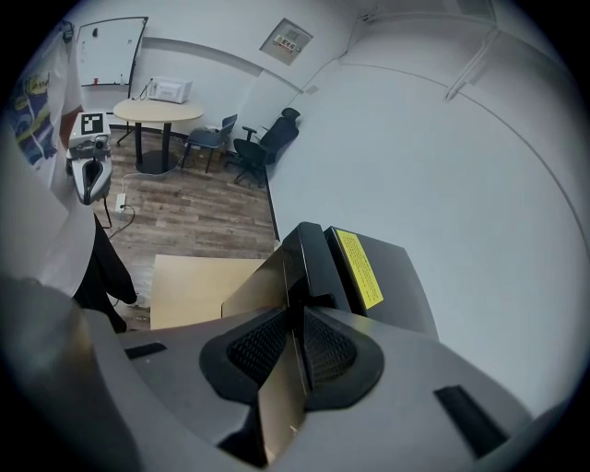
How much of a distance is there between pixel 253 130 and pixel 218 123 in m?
0.536

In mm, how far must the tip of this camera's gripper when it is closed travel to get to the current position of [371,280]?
84

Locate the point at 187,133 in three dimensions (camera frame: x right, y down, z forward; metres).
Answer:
(-1.651, -1.597, 1.493)

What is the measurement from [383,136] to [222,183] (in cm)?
184.0

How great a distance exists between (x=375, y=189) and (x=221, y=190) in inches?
67.06

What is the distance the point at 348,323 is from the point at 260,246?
1.550 meters

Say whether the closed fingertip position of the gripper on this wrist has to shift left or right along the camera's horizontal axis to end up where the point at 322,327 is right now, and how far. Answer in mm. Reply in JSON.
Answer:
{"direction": "right", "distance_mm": 23}

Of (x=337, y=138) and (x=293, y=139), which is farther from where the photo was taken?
(x=293, y=139)

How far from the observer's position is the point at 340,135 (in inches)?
41.65

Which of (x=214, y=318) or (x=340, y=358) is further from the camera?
(x=214, y=318)

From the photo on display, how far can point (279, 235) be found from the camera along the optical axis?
66.77 inches

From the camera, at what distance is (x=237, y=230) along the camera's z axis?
1477 mm

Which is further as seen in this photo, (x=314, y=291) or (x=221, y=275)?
(x=221, y=275)

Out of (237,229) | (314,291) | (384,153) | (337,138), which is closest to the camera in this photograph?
(314,291)

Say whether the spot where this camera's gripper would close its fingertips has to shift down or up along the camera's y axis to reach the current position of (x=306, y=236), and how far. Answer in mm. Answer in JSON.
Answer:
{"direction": "up", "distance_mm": 55}

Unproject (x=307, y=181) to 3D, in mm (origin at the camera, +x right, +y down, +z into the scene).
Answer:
(111, -590, 1375)

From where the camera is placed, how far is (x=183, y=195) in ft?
4.136

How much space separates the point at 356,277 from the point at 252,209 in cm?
180.5

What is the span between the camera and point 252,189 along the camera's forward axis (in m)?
1.941

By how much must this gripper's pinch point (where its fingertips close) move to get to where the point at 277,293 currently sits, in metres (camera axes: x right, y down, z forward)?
(-0.011, -0.002, 0.017)

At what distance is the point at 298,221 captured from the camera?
143.6 centimetres

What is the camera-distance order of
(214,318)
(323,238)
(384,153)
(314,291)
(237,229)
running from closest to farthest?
(314,291)
(323,238)
(214,318)
(384,153)
(237,229)

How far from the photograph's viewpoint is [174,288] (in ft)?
1.193

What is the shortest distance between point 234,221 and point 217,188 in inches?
21.48

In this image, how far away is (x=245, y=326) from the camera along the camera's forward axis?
0.068 meters

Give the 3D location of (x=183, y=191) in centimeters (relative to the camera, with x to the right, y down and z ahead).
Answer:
(-127.1, -53.4, 128.3)

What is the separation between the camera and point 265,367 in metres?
0.073
